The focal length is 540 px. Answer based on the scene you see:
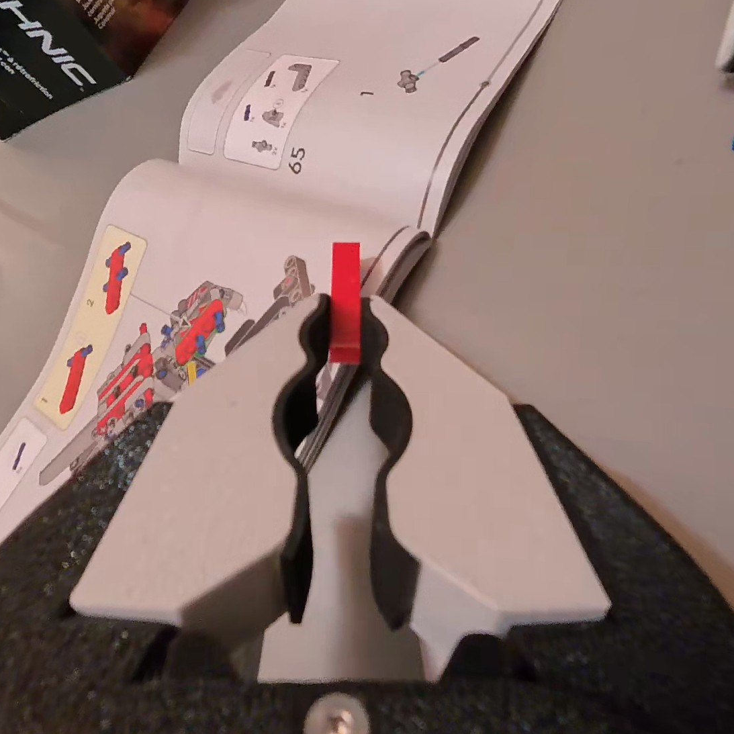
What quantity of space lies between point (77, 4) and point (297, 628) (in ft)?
0.92

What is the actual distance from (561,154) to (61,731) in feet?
0.61

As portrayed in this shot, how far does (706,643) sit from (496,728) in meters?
0.03

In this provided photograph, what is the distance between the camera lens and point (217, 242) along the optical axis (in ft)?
0.62

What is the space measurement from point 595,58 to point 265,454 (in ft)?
0.58

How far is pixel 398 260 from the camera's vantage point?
165 millimetres

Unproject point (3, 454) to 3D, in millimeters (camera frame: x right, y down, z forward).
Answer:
(-145, 35, 208)

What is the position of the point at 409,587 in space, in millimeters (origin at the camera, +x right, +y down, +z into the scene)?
(5, 29, 71)

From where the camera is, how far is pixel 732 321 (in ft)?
0.46

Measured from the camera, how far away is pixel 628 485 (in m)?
0.14

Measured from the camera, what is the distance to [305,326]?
0.12 m

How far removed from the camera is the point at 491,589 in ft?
0.22

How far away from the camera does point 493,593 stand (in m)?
0.07

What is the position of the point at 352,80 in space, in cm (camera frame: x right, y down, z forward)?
(-0.6, -10.9, 20.4)

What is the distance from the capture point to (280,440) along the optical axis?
0.289ft

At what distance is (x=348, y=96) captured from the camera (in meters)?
0.20
